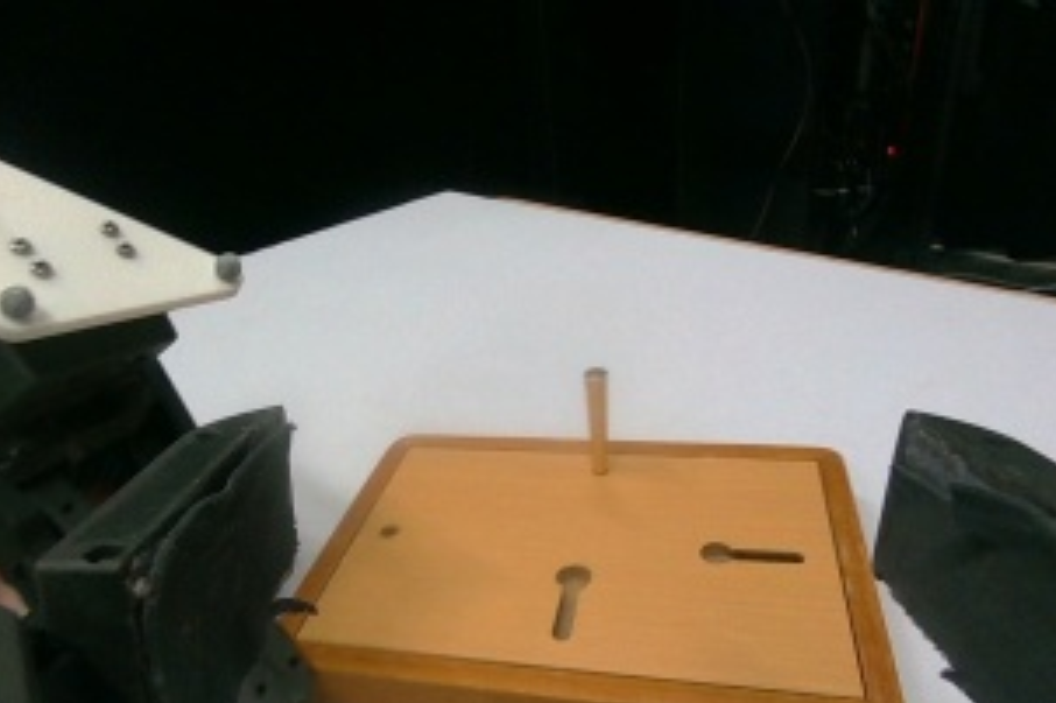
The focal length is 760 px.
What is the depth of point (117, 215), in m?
0.188
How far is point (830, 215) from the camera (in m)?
2.139
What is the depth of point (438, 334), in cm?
45.4
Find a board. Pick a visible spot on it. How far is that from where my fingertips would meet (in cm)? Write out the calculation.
Where the fingertips would meet: at (569, 463), depth ≈ 11.2 cm
Board: at (610, 697), depth ≈ 19.2 cm
Forward = object depth - fingertip depth = 19.2 - 11.2 = 8.0 cm
Right of the fingertips ≈ 1.7 cm
Down from the fingertips ≈ 6.4 cm
Straight-line distance = √(forward² + right² + down²) = √(8.0² + 1.7² + 6.4²) = 10.4 cm
